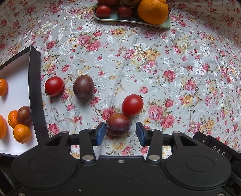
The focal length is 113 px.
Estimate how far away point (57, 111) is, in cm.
17.8
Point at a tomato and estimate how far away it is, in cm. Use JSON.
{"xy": [53, 86], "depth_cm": 16.0}
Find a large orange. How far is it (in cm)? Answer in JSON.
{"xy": [153, 11], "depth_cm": 16.3}
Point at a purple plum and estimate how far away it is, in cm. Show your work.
Location: (83, 87)
Opposite edges: (73, 92), (93, 82)
Size in pixels = √((93 - 73)² + (92 - 82)²) = 22 px
Physical size ≈ 3.4 cm
Depth = focal length × physical size / size in pixels = 113 × 3.4 / 22 = 17.5 cm
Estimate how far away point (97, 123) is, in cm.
18.0
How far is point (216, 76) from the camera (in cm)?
20.4
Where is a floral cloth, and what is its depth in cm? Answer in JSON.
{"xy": [150, 63], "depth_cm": 19.8}
